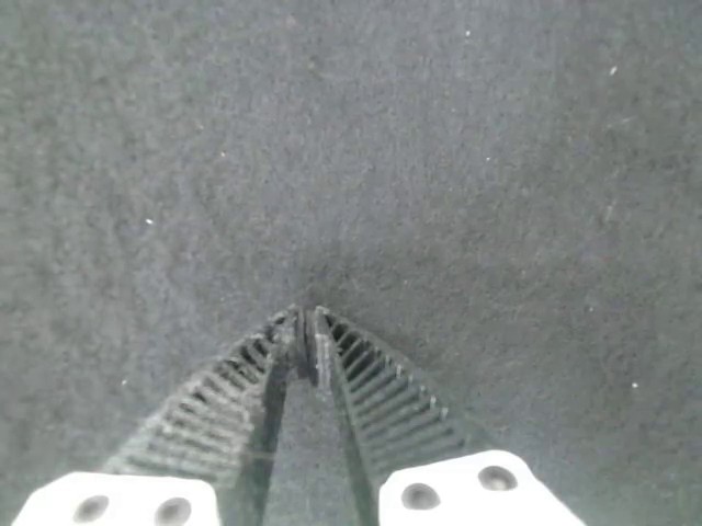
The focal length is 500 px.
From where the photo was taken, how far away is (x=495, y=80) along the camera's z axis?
0.120 m

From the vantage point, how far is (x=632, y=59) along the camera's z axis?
120mm

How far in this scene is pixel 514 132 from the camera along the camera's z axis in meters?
0.123

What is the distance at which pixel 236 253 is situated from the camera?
0.127m

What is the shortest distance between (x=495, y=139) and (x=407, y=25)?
3.4 centimetres

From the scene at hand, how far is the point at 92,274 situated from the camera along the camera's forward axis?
12.7cm

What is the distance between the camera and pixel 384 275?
0.128 metres

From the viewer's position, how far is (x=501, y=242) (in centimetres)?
12.7

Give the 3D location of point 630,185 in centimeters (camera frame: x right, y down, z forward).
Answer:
(7.1, -1.7, 12.5)

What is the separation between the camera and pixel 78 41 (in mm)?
117

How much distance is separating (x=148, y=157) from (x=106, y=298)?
38 millimetres

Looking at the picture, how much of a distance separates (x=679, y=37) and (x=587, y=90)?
1.00 inches

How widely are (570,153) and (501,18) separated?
37 millimetres

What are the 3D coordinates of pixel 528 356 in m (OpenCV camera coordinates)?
(0.049, 0.027, 0.133)

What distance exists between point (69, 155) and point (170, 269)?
3.6 centimetres

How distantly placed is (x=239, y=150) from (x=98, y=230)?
4.1 cm

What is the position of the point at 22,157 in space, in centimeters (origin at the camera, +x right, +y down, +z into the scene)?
(-7.8, -2.4, 12.2)

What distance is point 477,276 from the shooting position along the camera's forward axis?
12.9 cm
